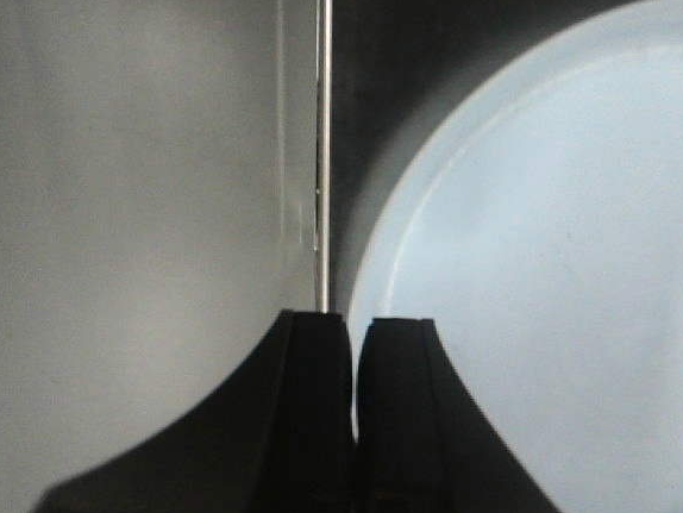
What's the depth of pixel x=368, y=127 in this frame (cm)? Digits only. 15.6
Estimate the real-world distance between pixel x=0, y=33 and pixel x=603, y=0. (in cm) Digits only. 87.5
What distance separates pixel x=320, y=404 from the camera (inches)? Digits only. 3.4
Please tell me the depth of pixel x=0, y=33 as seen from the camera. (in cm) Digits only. 80.1
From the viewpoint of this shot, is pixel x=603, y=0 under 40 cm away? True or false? True
